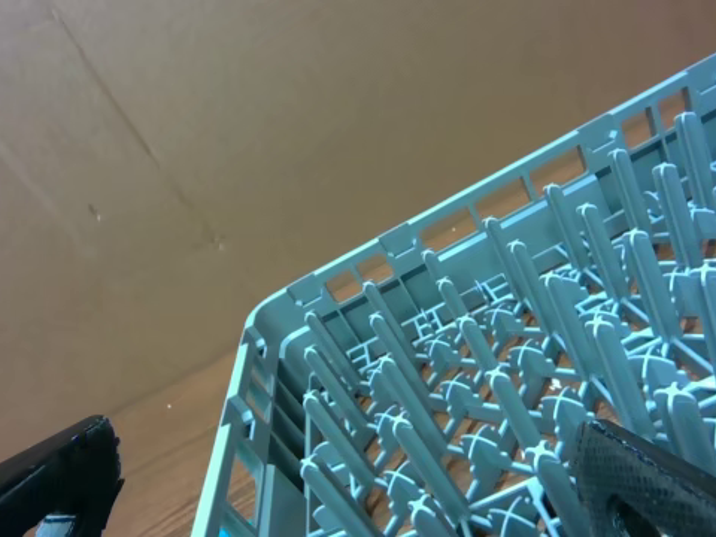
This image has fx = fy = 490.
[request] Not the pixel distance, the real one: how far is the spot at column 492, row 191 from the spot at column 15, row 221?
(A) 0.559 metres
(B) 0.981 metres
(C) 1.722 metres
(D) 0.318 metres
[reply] A
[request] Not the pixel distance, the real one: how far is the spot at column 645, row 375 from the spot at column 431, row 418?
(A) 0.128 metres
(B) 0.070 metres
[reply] A
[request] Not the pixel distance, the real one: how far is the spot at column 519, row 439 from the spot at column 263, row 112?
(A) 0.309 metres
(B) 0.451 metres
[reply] B
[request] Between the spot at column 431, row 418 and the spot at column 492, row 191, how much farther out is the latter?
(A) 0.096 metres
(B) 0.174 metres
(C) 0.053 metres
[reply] A
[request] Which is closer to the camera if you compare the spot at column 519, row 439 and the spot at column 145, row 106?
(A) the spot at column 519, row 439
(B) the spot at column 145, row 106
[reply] A
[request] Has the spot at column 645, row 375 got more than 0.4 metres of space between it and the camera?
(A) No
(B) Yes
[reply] A
